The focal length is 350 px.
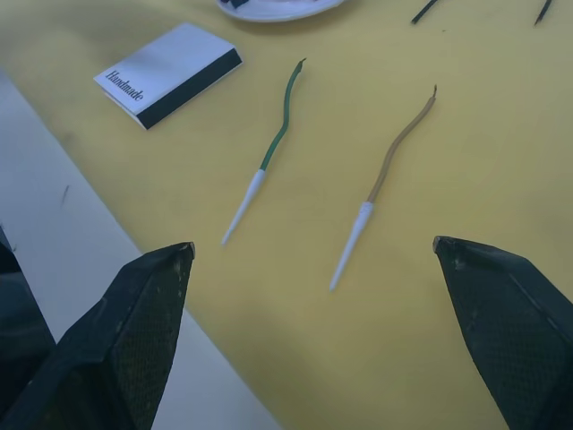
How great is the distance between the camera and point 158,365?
0.074 meters

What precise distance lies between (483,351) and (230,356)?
0.091 metres

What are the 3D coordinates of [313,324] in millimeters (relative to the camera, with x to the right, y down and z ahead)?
(10, 43, 133)

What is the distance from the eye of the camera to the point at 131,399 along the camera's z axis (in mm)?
61

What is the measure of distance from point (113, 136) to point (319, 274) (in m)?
0.167

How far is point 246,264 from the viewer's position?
0.502 feet

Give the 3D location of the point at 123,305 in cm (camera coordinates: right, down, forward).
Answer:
(-3.1, 1.8, 6.5)

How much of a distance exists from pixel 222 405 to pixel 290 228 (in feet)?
0.247

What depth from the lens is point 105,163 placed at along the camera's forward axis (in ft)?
0.694

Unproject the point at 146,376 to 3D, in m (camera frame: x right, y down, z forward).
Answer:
(-0.028, 0.033, 0.068)

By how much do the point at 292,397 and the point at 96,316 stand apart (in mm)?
83

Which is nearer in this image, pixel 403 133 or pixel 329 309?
pixel 329 309

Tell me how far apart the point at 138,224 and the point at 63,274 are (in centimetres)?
4.7

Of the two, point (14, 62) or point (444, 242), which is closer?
point (444, 242)

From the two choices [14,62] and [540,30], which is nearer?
[540,30]

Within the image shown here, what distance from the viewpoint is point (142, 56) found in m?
0.253

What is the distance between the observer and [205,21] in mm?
280

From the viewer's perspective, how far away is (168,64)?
241 mm

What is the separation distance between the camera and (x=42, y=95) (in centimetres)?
26.8

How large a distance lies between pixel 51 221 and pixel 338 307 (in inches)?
6.87

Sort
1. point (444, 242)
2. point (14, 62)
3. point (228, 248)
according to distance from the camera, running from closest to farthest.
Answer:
point (444, 242), point (228, 248), point (14, 62)

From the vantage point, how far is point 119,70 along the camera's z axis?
0.248 m

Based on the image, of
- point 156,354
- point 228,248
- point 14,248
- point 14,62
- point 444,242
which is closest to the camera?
point 156,354
